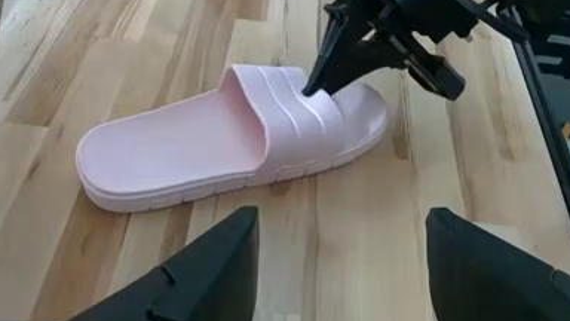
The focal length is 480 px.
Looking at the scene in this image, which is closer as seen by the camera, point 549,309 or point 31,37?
point 549,309

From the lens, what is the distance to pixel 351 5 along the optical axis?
35.1 cm

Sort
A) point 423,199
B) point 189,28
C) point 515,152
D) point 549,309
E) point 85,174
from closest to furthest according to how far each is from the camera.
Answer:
point 549,309 → point 85,174 → point 423,199 → point 515,152 → point 189,28

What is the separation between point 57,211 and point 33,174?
42mm

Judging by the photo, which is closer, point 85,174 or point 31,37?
point 85,174

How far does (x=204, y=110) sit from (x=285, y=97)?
0.248 ft

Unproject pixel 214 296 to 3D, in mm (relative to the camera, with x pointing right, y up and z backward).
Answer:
(-10, -20, -73)

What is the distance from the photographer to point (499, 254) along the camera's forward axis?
78 millimetres

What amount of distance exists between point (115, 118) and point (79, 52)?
95mm

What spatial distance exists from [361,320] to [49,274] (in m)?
0.220

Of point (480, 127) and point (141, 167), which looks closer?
point (141, 167)

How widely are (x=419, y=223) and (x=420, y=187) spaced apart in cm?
3.6

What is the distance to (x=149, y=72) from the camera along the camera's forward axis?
0.466m

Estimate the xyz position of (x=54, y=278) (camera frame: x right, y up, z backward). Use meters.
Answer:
(-0.159, -0.081, -0.339)

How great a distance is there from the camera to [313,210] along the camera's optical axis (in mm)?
391

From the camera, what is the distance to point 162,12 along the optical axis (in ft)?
1.704

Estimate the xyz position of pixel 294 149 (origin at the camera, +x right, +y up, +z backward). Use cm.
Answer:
(0.8, 0.9, -36.7)

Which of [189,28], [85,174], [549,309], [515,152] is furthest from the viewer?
[189,28]

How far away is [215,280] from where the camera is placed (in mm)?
73

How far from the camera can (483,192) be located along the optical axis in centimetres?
41.8

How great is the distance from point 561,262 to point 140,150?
349mm

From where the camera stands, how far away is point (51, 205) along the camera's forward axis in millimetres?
372

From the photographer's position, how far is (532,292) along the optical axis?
0.065 m
